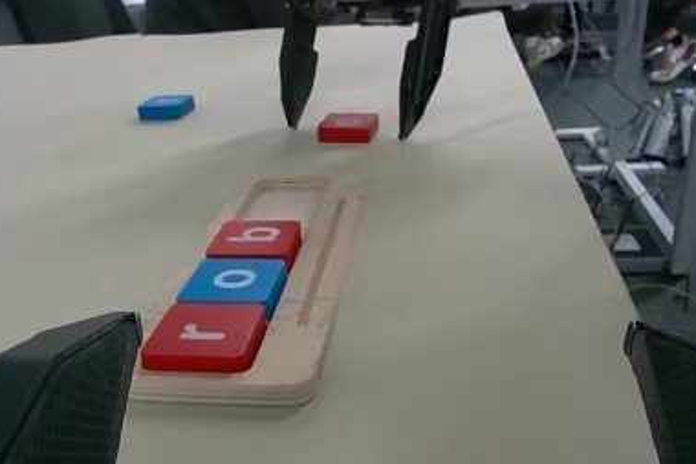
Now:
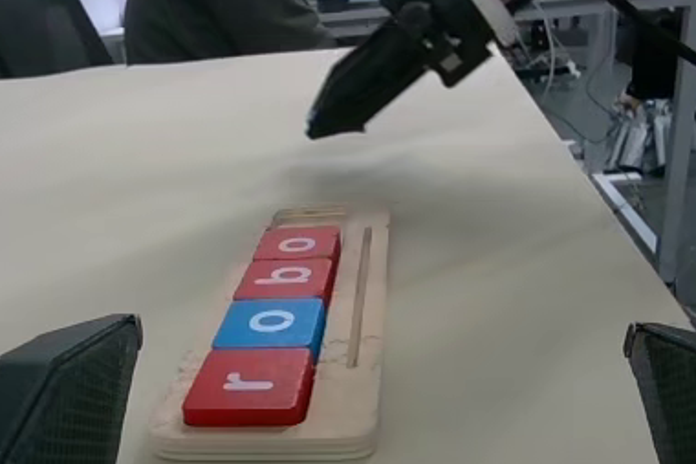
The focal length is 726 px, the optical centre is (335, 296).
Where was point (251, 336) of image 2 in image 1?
[213, 292]
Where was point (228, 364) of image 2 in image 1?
[187, 315]
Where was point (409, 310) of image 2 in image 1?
[369, 277]
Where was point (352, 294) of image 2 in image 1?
[315, 259]
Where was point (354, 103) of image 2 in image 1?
moved
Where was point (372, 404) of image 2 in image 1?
[313, 357]
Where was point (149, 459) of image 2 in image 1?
hidden
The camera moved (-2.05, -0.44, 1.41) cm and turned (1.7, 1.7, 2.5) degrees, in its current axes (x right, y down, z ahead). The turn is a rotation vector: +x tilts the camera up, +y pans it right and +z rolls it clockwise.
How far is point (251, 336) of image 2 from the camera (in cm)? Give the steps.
In image 1: (213, 292)
Lens distortion: small
With the camera's turn undone = (213, 292) rotated by (-1.7, -1.7, -2.5) degrees = (191, 319)
Parallax in x = 191 − 251 = -60 px
Pixels from centre = 191 − 335 = -144 px
Depth = (focal length × move right − pixels from centre × move ahead) / parallax = (726 × (-2.05) − (-144) × 1.41) / (-60) = (-1488.3 − (-203.04)) / (-60) = -1285.26 / (-60) = 21.4 cm
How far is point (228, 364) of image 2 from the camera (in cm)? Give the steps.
In image 1: (187, 315)
Lens distortion: small
With the camera's turn undone = (187, 315) rotated by (-1.7, -1.7, -2.5) degrees = (166, 344)
Parallax in x = 166 − 228 = -62 px
Pixels from centre = 166 − 335 = -169 px
Depth = (focal length × move right − pixels from centre × move ahead) / parallax = (726 × (-2.05) − (-169) × 1.41) / (-62) = (-1488.3 − (-238.29)) / (-62) = -1250.01 / (-62) = 20.2 cm
